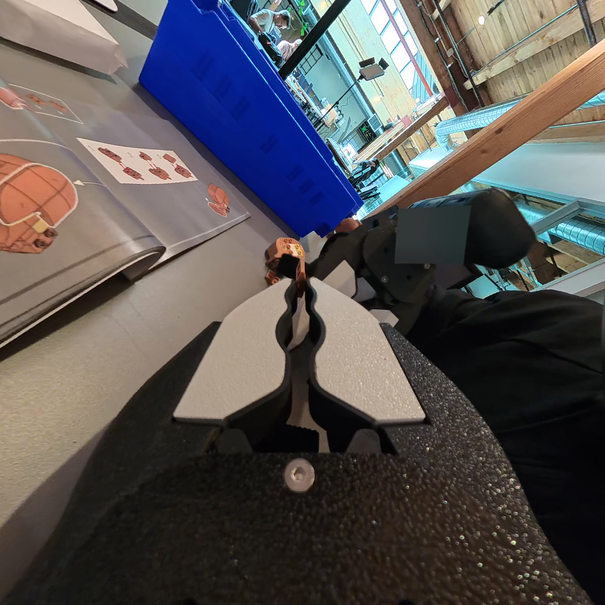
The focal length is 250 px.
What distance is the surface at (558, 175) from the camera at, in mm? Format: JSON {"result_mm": 2988}
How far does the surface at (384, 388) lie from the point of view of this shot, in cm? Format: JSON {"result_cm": 7.0}
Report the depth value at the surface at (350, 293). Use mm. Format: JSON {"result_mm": 204}
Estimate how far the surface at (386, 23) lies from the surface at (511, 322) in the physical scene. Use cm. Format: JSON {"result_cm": 693.7}
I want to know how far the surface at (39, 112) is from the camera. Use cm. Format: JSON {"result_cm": 14.7}
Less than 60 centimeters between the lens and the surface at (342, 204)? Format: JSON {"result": true}
